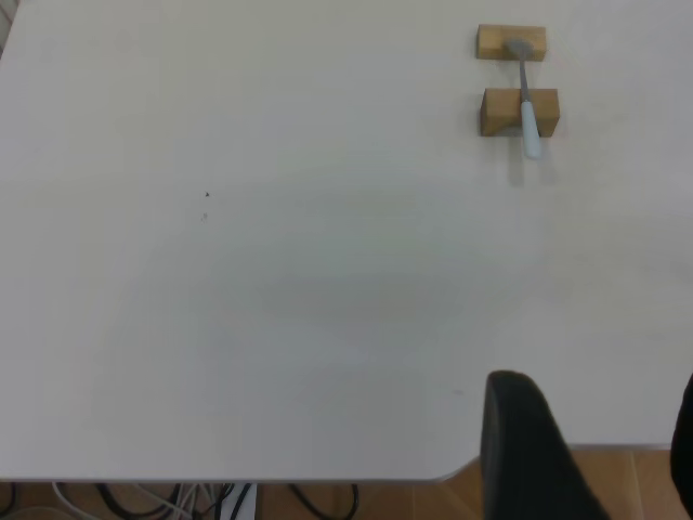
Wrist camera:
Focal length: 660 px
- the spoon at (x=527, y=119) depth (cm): 54.9
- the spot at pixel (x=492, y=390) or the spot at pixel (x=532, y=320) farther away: spot at pixel (x=532, y=320)
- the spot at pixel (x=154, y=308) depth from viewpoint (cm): 51.3
